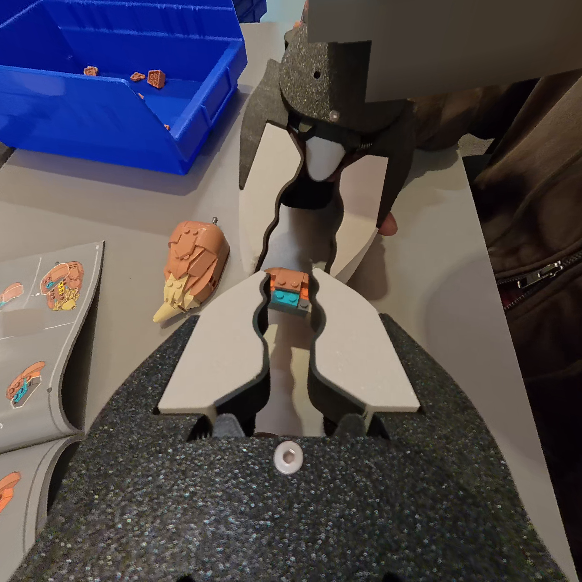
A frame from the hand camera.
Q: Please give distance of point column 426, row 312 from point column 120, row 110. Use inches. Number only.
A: 12.8
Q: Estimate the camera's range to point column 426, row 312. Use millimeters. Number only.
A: 209
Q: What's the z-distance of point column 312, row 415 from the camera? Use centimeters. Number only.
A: 18.2
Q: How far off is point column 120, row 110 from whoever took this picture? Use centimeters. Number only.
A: 22.0
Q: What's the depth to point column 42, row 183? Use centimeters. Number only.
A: 29.8
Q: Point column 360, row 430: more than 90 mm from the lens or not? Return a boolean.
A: False
